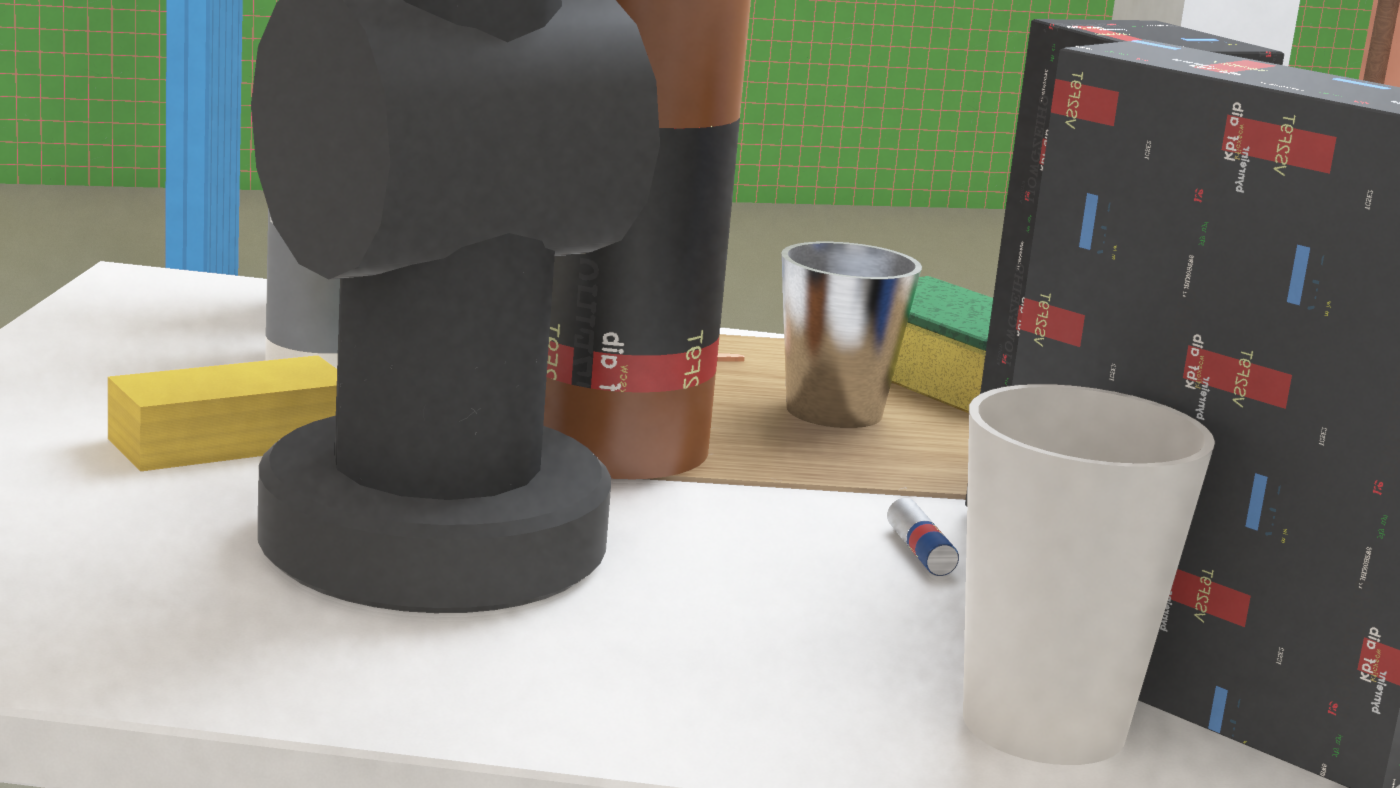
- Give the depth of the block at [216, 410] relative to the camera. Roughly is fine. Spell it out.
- eighty-six centimetres
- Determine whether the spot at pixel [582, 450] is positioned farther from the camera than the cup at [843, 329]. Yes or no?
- no
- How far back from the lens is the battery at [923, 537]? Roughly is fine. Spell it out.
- eighty-two centimetres
